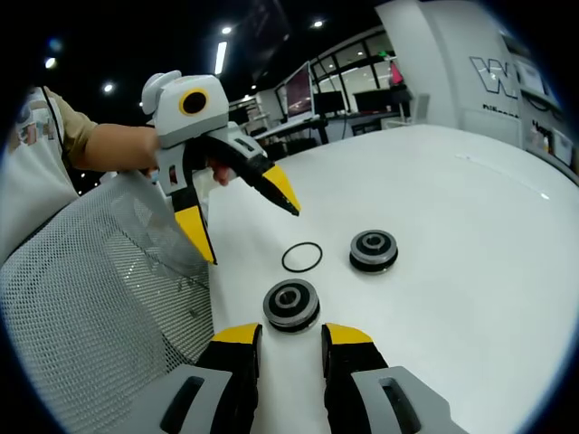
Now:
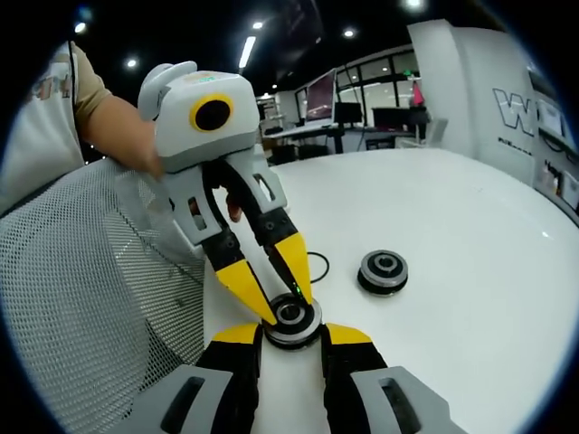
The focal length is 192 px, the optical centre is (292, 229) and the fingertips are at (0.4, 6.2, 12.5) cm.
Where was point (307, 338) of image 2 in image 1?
[305, 319]
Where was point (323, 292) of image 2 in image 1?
[318, 277]
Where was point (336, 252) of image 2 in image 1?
[327, 238]
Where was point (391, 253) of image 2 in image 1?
[378, 232]
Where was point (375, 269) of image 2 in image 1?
[364, 249]
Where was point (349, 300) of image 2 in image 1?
[343, 281]
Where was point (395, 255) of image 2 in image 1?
[383, 233]
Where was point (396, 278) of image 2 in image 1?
[386, 253]
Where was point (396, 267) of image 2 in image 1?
[384, 243]
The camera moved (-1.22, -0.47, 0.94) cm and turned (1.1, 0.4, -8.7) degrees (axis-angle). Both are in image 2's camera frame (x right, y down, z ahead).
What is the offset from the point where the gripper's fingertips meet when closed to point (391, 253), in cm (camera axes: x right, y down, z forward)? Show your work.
In image 1: (378, 232)
Lens distortion: too large to triangulate
Depth ≈ 15.6 cm
Right of the camera ≈ 8.9 cm
Down from the camera ≈ 2.2 cm
From the fingertips = (right, down, depth) − fingertips = (8.9, 2.2, 15.6) − (0.4, 6.2, 12.5) = (8.5, -4.0, 3.1) cm
Would closing now pinch that exact spot? no
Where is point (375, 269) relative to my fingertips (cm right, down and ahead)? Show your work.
In image 1: (364, 249)
Lens distortion: too large to triangulate
Depth ≈ 14.4 cm
Right of the camera ≈ 6.8 cm
Down from the camera ≈ 3.3 cm
From the fingertips = (right, down, depth) − fingertips = (6.8, 3.3, 14.4) − (0.4, 6.2, 12.5) = (6.4, -2.9, 1.9) cm
Would closing now pinch that exact spot? no
